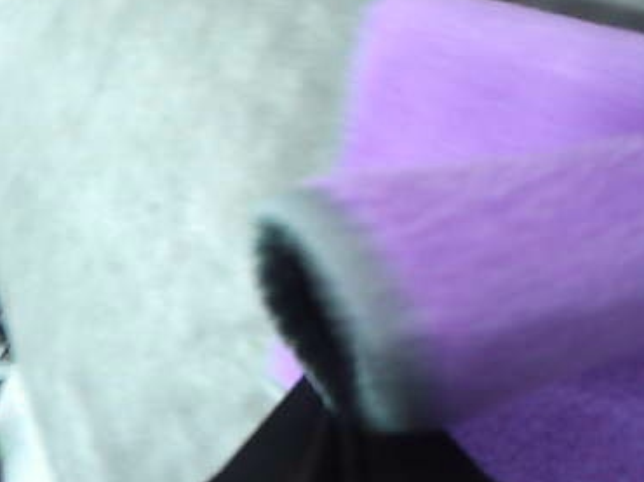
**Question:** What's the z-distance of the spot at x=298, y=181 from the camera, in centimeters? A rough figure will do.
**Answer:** 26 centimeters

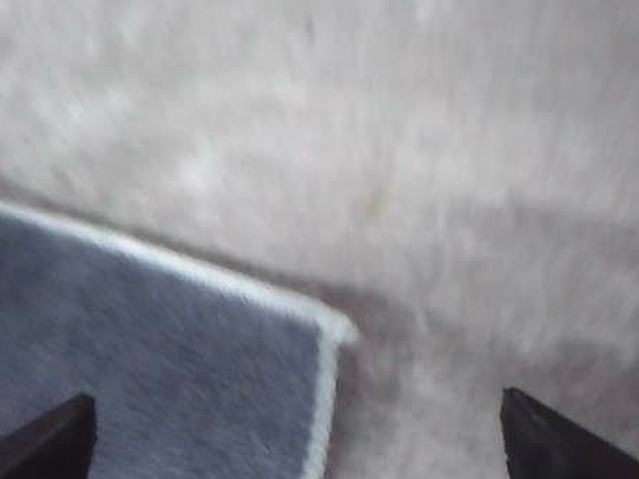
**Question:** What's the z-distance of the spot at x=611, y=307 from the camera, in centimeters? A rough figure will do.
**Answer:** 14 centimeters

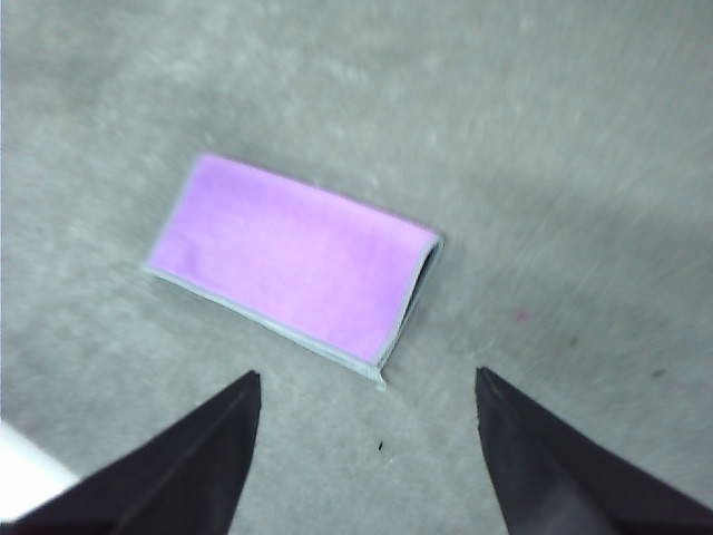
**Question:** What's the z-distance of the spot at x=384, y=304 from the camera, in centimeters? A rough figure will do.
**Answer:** 37 centimeters

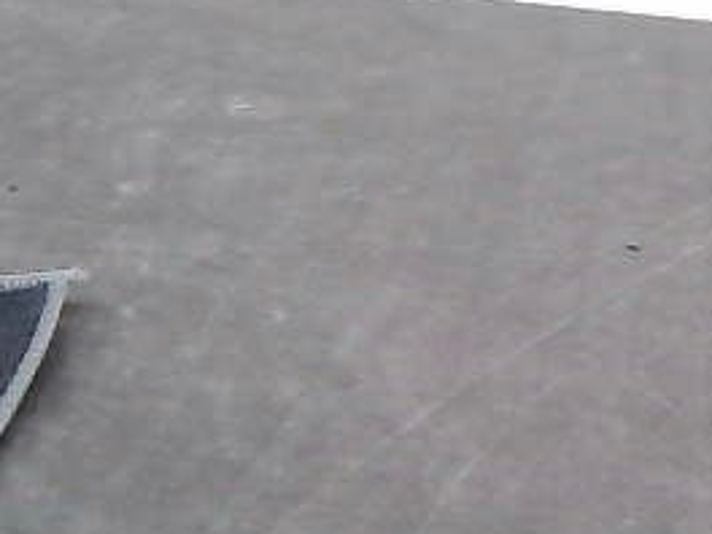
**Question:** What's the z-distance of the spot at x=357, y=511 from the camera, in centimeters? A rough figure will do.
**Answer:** 31 centimeters

